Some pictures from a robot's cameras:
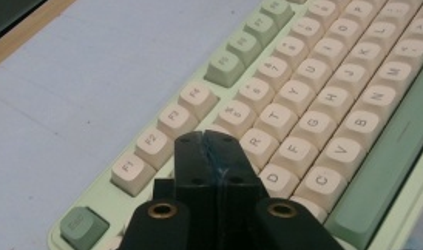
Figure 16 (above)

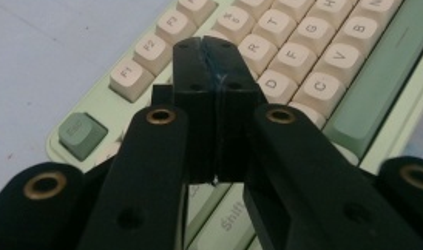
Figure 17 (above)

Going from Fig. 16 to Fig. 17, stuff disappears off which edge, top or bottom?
top
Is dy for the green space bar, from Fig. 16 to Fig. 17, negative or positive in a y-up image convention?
positive
